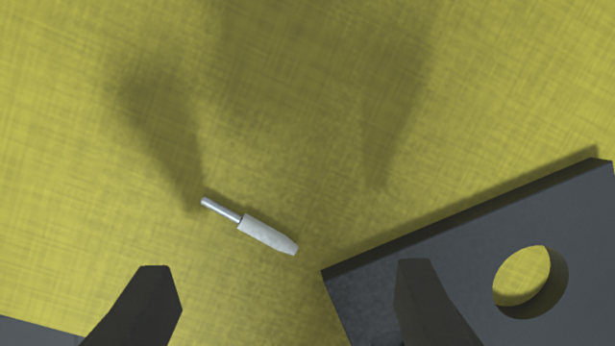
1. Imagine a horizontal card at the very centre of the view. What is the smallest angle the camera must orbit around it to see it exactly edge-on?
about 77 degrees
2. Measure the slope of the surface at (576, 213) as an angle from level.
about 0 degrees
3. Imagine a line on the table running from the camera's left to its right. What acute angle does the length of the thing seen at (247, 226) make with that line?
about 33 degrees
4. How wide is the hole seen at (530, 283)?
about 0.037 m
